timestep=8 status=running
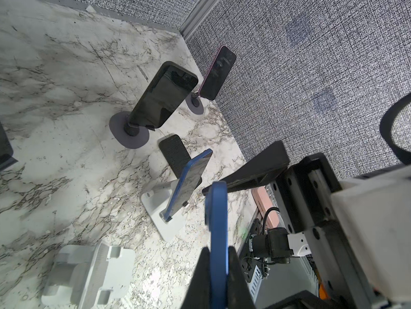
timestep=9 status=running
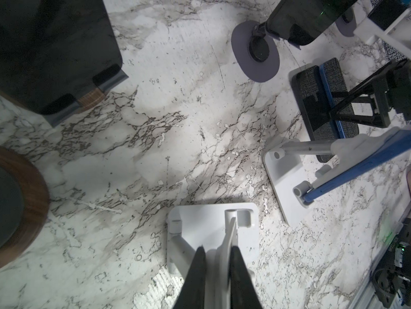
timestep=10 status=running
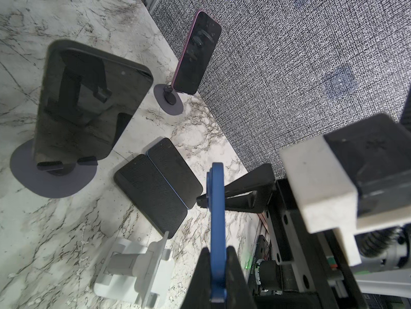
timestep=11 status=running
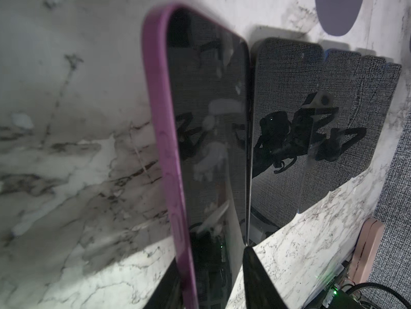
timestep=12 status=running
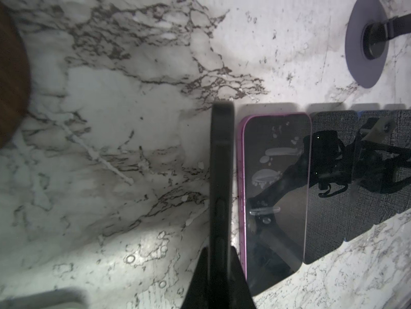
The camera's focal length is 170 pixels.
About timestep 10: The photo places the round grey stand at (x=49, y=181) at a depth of 0.232 metres.
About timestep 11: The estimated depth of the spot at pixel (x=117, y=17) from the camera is 0.068 metres.
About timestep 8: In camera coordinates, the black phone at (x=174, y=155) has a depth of 0.452 metres.
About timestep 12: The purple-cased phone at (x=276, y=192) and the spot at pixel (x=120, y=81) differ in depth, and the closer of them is the spot at pixel (x=120, y=81).
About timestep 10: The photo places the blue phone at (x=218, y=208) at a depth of 0.091 metres.
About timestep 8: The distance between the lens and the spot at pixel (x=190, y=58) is 0.689 metres.
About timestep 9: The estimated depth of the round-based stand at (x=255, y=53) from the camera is 0.242 metres.
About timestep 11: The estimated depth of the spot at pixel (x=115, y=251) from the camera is 0.090 metres.
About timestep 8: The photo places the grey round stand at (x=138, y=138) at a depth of 0.406 metres.
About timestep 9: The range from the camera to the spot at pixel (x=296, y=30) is 0.193 metres.
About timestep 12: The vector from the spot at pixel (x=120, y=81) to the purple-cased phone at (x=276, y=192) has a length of 0.132 metres.
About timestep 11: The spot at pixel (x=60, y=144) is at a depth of 0.069 metres.
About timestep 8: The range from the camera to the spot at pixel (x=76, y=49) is 0.375 metres.
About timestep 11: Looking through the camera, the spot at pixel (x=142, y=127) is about 0.082 metres away.
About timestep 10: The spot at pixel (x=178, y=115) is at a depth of 0.453 metres.
